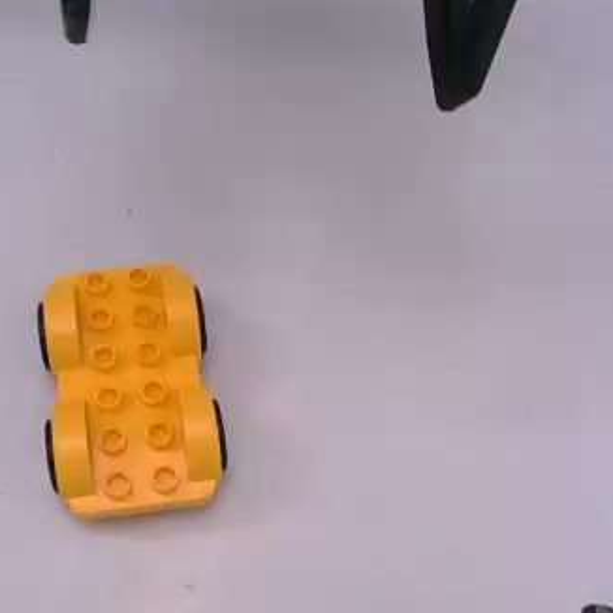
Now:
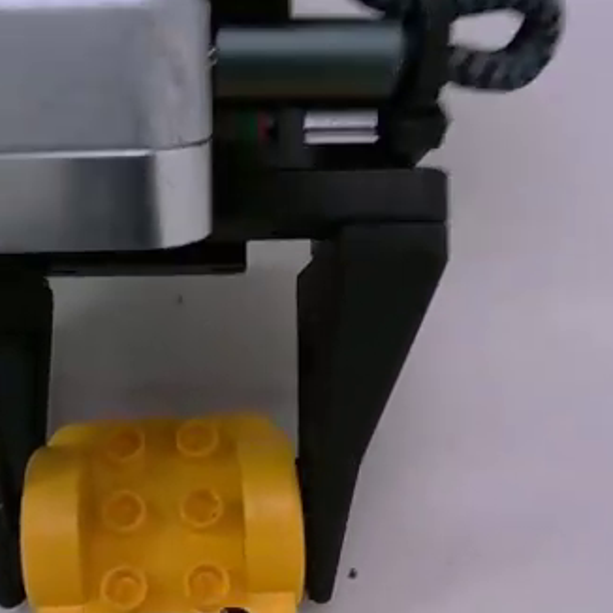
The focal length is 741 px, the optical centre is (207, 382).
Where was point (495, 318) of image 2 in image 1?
[349, 239]
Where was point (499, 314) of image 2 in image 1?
[352, 236]
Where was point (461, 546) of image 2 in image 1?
[283, 377]
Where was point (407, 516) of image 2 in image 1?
[254, 355]
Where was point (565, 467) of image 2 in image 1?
[363, 339]
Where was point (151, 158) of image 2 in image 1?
moved
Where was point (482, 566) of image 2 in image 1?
[292, 390]
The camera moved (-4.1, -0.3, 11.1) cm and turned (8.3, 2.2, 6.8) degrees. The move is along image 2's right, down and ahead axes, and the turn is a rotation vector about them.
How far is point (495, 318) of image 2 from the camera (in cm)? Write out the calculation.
In image 1: (349, 239)
Lens distortion: small
Corrected for the turn = (349, 239) rotated by (-8.3, -2.2, -6.8) degrees = (306, 335)
Parallax in x = 306 - 495 = -189 px
Pixels from centre = 306 - 207 = 99 px
Depth = (focal length * move right - pixels from centre * move ahead) / parallax = (741 * (-4.1) - 99 * 11.1) / (-189) = (-3038.1 - 1098.9) / (-189) = -4137 / (-189) = 21.9 cm
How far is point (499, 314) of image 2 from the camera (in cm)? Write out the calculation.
In image 1: (352, 236)
Lens distortion: small
Corrected for the turn = (352, 236) rotated by (-8.3, -2.2, -6.8) degrees = (309, 332)
Parallax in x = 309 - 499 = -190 px
Pixels from centre = 309 - 207 = 102 px
Depth = (focal length * move right - pixels from centre * move ahead) / parallax = (741 * (-4.1) - 102 * 11.1) / (-190) = (-3038.1 - 1132.2) / (-190) = -4170.3 / (-190) = 21.9 cm
